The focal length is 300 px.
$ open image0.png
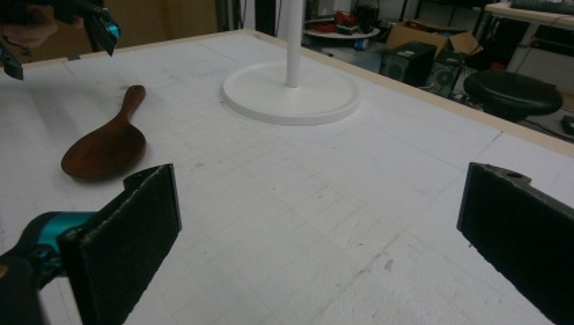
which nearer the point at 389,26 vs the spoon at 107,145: The spoon at 107,145.
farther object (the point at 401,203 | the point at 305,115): The point at 305,115.
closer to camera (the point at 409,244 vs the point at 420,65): The point at 409,244.
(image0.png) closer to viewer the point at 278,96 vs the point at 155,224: The point at 155,224.
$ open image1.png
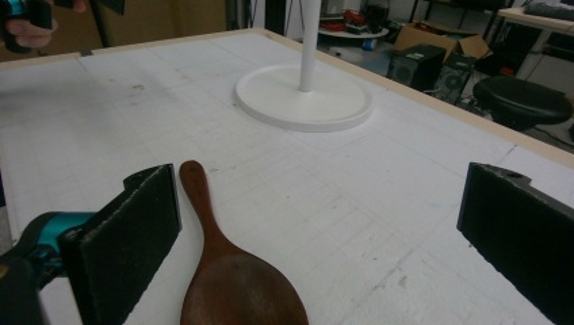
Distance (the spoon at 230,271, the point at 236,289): 1.3 cm.
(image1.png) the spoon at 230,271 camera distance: 19.5 cm.
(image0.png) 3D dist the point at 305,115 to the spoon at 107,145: 22.5 cm.
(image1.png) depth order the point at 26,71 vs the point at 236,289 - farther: The point at 26,71.
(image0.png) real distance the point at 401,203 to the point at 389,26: 313.8 cm.
